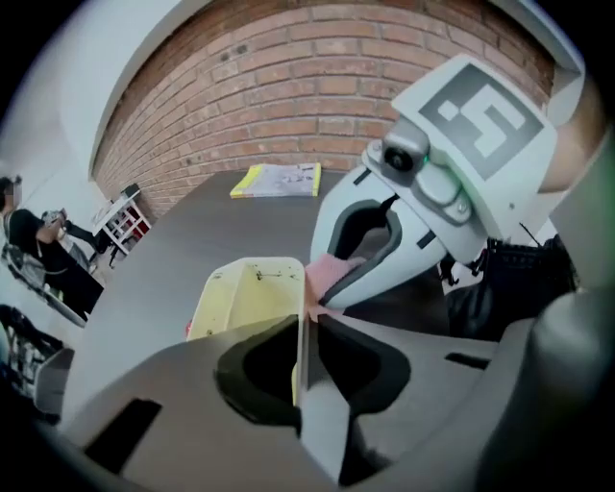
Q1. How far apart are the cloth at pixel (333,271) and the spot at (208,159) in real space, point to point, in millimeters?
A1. 789 millimeters

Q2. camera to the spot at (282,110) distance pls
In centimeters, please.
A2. 36.5 centimeters

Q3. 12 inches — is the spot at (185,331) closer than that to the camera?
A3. Yes

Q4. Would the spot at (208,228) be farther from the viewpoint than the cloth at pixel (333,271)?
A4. Yes

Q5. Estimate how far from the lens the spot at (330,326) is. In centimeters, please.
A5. 8.2 centimeters

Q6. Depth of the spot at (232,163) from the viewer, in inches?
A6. 21.7 inches

